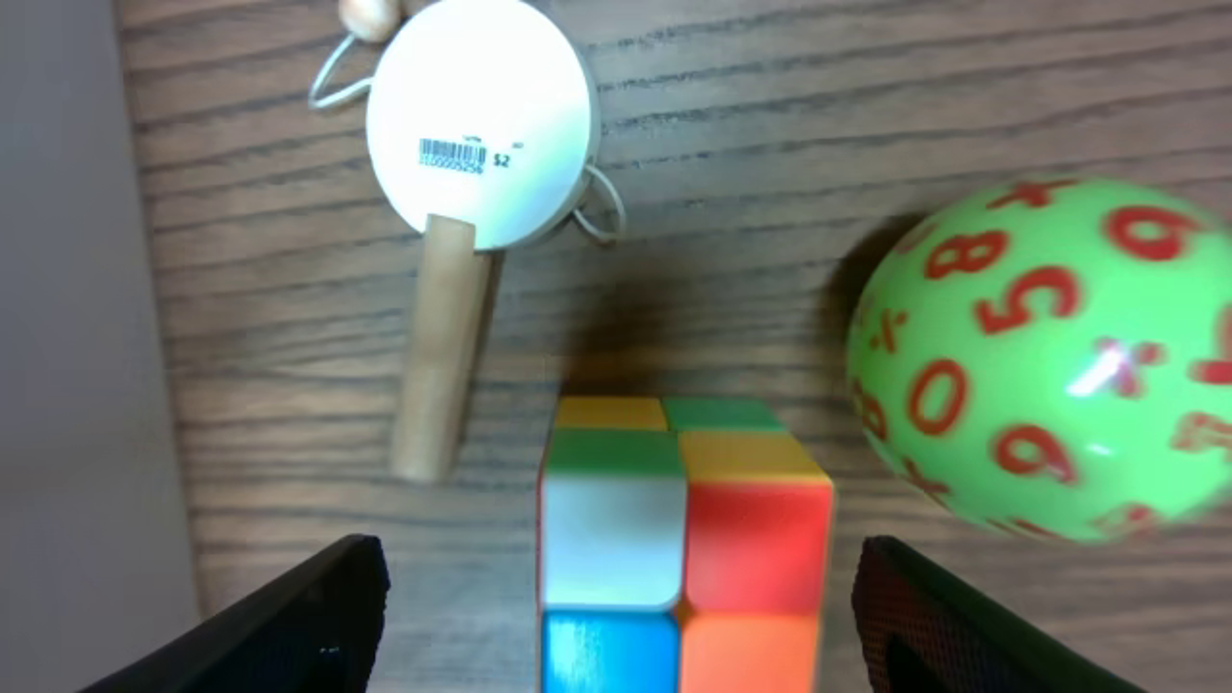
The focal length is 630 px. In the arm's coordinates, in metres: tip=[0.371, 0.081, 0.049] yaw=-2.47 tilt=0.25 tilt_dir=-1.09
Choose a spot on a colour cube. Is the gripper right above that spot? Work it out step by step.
Colour cube: at (686, 493)
Going straight down, the gripper lands at: (608, 557)
Offset right in the image ≈ 0.013 m
Offset up in the image ≈ 0.010 m
Image right, in the arm's axes = (cos(yaw), sin(yaw)) = (cos(-2.47), sin(-2.47)) = (-0.783, -0.622)
Image up, in the arm's axes = (-sin(yaw), cos(yaw)) = (0.622, -0.783)
Move = offset right · image right + offset up · image up = 0.013 · (-0.783, -0.622) + 0.010 · (0.622, -0.783) = (-0.004, -0.016) m
Target = tip + move = (0.371, 0.081) + (-0.004, -0.016) = (0.367, 0.065) m
Distance to move = √((-0.004)² + (-0.016)²) = 0.016 m
Lined up (within 0.02 m)? 0.016 < 0.02, so yes
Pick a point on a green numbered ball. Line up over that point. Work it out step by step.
Green numbered ball: at (1042, 337)
Going straight down, the gripper lands at: (608, 557)
Offset right in the image ≈ 0.063 m
Offset up in the image ≈ 0.036 m
Image right, in the arm's axes = (cos(yaw), sin(yaw)) = (cos(-2.47), sin(-2.47)) = (-0.783, -0.622)
Image up, in the arm's axes = (-sin(yaw), cos(yaw)) = (0.622, -0.783)
Move = offset right · image right + offset up · image up = 0.063 · (-0.783, -0.622) + 0.036 · (0.622, -0.783) = (-0.027, -0.067) m
Target = tip + move = (0.371, 0.081) + (-0.027, -0.067) = (0.344, 0.014) m
Distance to move = √((-0.027)² + (-0.067)²) = 0.072 m
Lined up before the move (within 0.02 m)? 0.072 ≥ 0.02, so no
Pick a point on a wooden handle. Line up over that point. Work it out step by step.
Wooden handle: at (451, 289)
Going straight down, the gripper lands at: (608, 557)
Offset right in the image ≈ -0.031 m
Offset up in the image ≈ 0.038 m
Image right, in the arm's axes = (cos(yaw), sin(yaw)) = (cos(-2.47), sin(-2.47)) = (-0.783, -0.622)
Image up, in the arm's axes = (-sin(yaw), cos(yaw)) = (0.622, -0.783)
Move = offset right · image right + offset up · image up = -0.031 · (-0.783, -0.622) + 0.038 · (0.622, -0.783) = (0.048, -0.010) m
Target = tip + move = (0.371, 0.081) + (0.048, -0.010) = (0.419, 0.071) m
Distance to move = √(0.048² + (-0.010)²) = 0.049 m
Lined up before the move (within 0.02 m)? 0.049 ≥ 0.02, so no
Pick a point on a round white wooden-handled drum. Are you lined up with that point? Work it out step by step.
Round white wooden-handled drum: at (482, 99)
Going straight down, the gripper lands at: (608, 557)
Offset right in the image ≈ -0.024 m
Offset up in the image ≈ 0.076 m
Image right, in the arm's axes = (cos(yaw), sin(yaw)) = (cos(-2.47), sin(-2.47)) = (-0.783, -0.622)
Image up, in the arm's axes = (-sin(yaw), cos(yaw)) = (0.622, -0.783)
Move = offset right · image right + offset up · image up = -0.024 · (-0.783, -0.622) + 0.076 · (0.622, -0.783) = (0.066, -0.045) m
Target = tip + move = (0.371, 0.081) + (0.066, -0.045) = (0.437, 0.036) m
Distance to move = √(0.066² + (-0.045)²) = 0.080 m
Lined up (within 0.02 m)? 0.080 ≥ 0.02, so no
